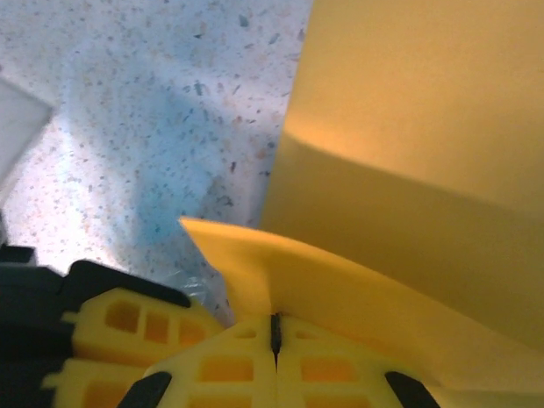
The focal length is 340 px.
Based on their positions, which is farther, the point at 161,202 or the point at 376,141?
the point at 161,202

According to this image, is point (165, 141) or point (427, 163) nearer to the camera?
point (427, 163)

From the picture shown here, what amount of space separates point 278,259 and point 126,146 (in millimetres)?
95

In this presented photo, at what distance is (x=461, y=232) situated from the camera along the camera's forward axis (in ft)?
0.23

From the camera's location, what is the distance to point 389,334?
0.264 ft

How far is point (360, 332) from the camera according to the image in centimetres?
8.4

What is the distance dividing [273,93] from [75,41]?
0.12m

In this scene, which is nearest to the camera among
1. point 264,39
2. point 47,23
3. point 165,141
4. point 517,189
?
point 517,189

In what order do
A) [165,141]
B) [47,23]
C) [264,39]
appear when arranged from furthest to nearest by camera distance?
1. [47,23]
2. [165,141]
3. [264,39]

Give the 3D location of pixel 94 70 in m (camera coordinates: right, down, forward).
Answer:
(-0.080, -0.060, 0.155)

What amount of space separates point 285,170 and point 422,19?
0.157 feet

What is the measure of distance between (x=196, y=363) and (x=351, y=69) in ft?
0.24

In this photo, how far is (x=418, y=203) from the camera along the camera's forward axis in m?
0.08

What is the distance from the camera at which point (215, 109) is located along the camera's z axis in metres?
0.11

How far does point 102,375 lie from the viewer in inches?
3.29

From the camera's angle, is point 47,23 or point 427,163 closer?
point 427,163

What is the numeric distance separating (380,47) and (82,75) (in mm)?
145

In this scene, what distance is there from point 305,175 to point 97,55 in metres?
0.12

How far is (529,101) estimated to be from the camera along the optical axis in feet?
0.20

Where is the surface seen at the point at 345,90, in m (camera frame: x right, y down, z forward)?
(0.018, -0.027, 0.083)

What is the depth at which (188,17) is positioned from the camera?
0.369 feet

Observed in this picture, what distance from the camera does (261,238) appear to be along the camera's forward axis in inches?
3.52

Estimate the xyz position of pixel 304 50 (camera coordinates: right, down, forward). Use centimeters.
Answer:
(0.8, -3.9, 8.8)
